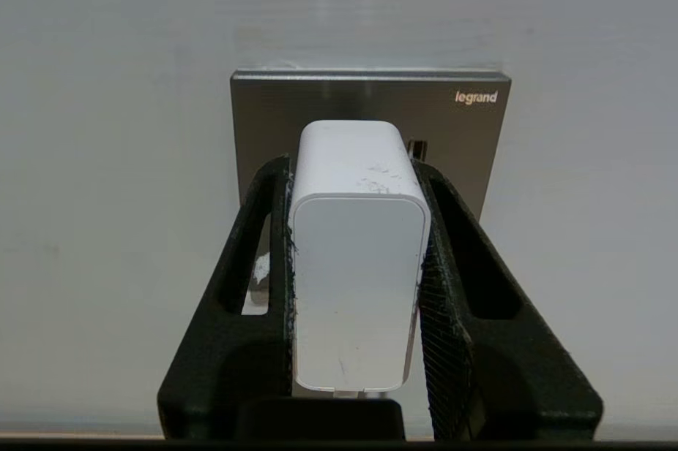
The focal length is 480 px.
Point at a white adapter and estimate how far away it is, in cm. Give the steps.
Position in the image: (358, 214)
Opposite edges: (293, 256), (424, 256)
Apparent size = 424 - 293 = 131 px
Physical size ≈ 2.8 cm
Depth = focal length * physical size / apparent size = 480 * 2.8 / 131 = 10.3 cm
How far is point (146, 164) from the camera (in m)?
0.184
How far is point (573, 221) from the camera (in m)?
0.197
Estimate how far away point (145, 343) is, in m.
0.230
